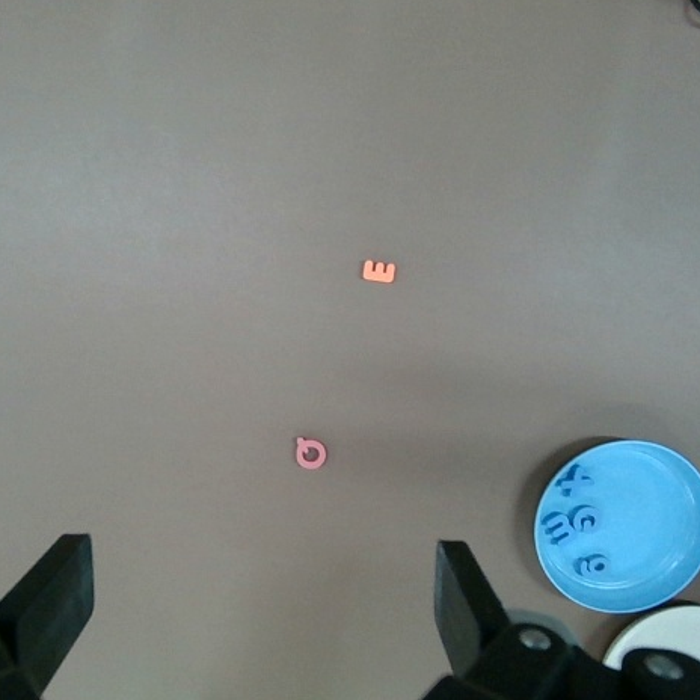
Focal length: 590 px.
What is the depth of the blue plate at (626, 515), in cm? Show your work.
Real span: about 19.8 cm
Edge pixels: (560, 591), (688, 462)
Span in pixels = sqrt((688 - 560)^2 + (591 - 462)^2) = 182 px
Depth = focal length * real span / span in pixels = 590 * 19.8 / 182 = 64.2 cm
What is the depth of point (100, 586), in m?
0.67
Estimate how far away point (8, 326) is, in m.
0.64
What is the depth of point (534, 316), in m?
0.64
